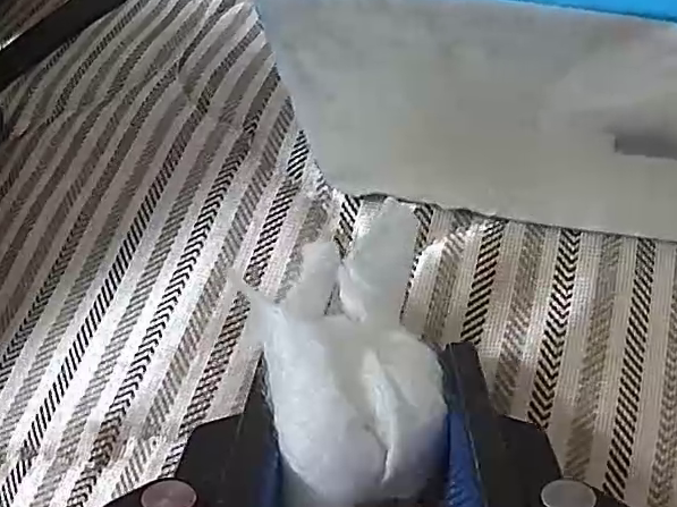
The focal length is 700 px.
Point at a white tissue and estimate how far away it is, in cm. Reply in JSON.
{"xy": [352, 386], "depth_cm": 10.6}
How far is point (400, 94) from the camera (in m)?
0.12
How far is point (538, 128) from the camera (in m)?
0.12
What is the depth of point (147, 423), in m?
0.13
